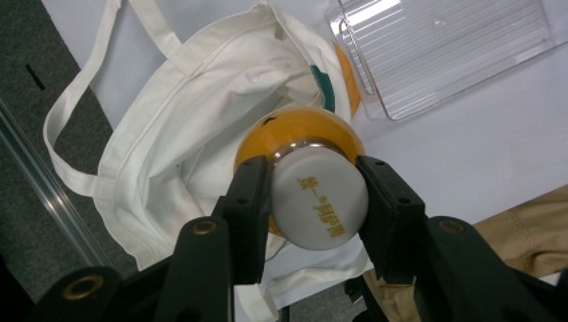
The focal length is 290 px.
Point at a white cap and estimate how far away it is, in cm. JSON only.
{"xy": [320, 197], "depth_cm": 8.9}
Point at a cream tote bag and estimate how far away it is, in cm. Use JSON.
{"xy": [255, 65], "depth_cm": 31.0}
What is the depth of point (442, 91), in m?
0.37
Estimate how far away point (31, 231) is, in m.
1.10
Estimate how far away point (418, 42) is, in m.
0.36
